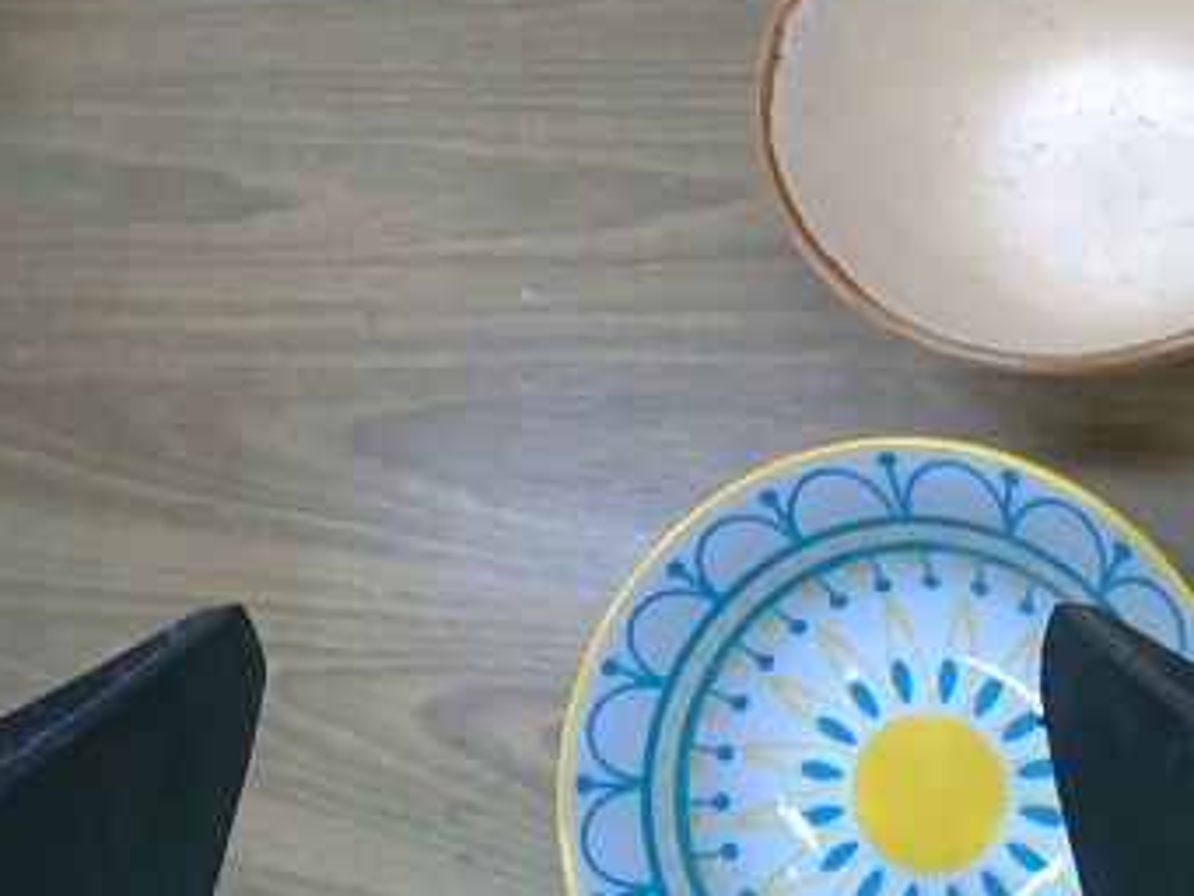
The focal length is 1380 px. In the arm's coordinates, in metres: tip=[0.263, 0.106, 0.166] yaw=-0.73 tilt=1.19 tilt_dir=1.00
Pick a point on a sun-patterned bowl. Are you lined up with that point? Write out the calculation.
Sun-patterned bowl: at (810, 820)
Going straight down, the gripper lands at: (937, 742)
Gap right in the picture: about -0.026 m
Gap up in the picture: about -0.014 m
Picture right, in the arm's axes = (cos(yaw), sin(yaw)) = (cos(-0.73), sin(-0.73)) = (0.745, -0.667)
Picture up, in the arm's axes = (-sin(yaw), cos(yaw)) = (0.667, 0.745)
Move = gap right * picture right + gap up * picture up = -0.026 * (0.745, -0.667) + (-0.014) * (0.667, 0.745) = (-0.029, 0.007) m
New position = tip + move = (0.263, 0.106) + (-0.029, 0.007) = (0.234, 0.113) m
Length of the move = sqrt((-0.029)^2 + 0.007^2) = 0.030 m
Lined up (within 0.02 m)? 0.030 >= 0.02, so no
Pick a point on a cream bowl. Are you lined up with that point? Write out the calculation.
Cream bowl: at (1097, 64)
Going straight down, the gripper lands at: (937, 742)
Gap right in the picture: about 0.045 m
Gap up in the picture: about 0.140 m
Picture right, in the arm's axes = (cos(yaw), sin(yaw)) = (cos(-0.73), sin(-0.73)) = (0.745, -0.667)
Picture up, in the arm's axes = (-sin(yaw), cos(yaw)) = (0.667, 0.745)
Move = gap right * picture right + gap up * picture up = 0.045 * (0.745, -0.667) + 0.140 * (0.667, 0.745) = (0.127, 0.074) m
New position = tip + move = (0.263, 0.106) + (0.127, 0.074) = (0.390, 0.180) m
Length of the move = sqrt(0.127^2 + 0.074^2) = 0.147 m
Lined up (within 0.02 m)? 0.147 >= 0.02, so no
